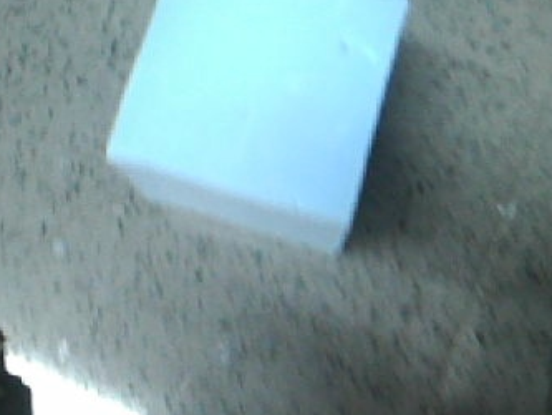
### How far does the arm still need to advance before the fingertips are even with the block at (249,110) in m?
0.092

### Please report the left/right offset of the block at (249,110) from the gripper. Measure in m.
left: 0.008

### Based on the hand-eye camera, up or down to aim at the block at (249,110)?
up

